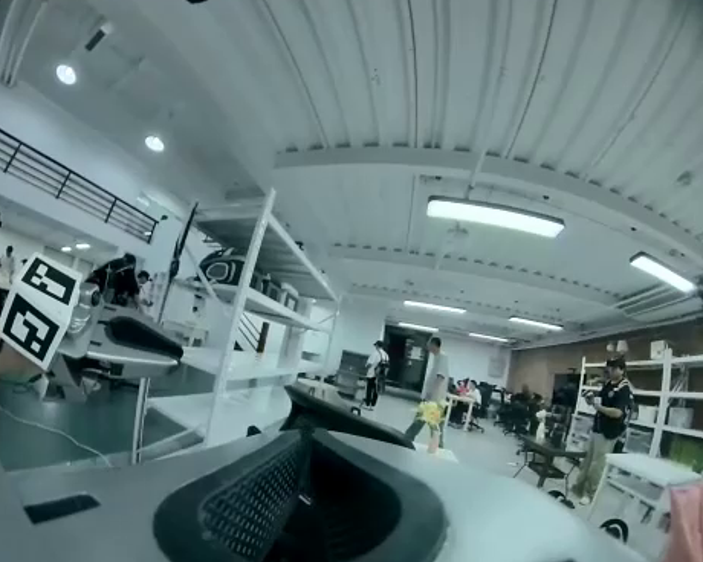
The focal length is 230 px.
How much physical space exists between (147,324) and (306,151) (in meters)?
2.160

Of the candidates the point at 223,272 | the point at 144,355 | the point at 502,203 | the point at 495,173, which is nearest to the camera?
the point at 144,355

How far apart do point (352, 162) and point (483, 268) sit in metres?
2.616

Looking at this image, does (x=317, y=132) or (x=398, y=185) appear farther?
(x=398, y=185)

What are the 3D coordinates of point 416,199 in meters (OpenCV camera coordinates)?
(0.694, -0.867, 2.458)

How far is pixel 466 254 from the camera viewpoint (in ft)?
10.802

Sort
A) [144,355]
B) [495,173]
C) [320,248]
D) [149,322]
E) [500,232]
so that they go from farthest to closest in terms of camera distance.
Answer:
[320,248] > [500,232] > [495,173] > [149,322] > [144,355]

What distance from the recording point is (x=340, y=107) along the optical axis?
5.160 feet

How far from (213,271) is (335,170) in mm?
1346

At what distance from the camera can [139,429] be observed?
0.810m

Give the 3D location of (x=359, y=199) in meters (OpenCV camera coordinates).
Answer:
(0.109, -0.925, 2.626)

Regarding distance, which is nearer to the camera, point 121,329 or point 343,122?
point 121,329

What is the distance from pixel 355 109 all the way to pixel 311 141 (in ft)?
1.667

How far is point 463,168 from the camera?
5.528 ft

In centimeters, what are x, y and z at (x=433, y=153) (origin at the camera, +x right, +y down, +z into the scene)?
(66.4, -101.4, 176.9)

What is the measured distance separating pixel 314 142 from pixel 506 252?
2731mm

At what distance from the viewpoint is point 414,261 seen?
3583mm

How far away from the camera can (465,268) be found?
344.0 centimetres

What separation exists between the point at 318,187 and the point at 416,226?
50.75 inches

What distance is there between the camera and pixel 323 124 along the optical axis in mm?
1734

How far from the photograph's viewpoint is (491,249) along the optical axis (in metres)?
3.016

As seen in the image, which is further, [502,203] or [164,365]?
[502,203]

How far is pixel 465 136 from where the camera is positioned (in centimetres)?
162.8
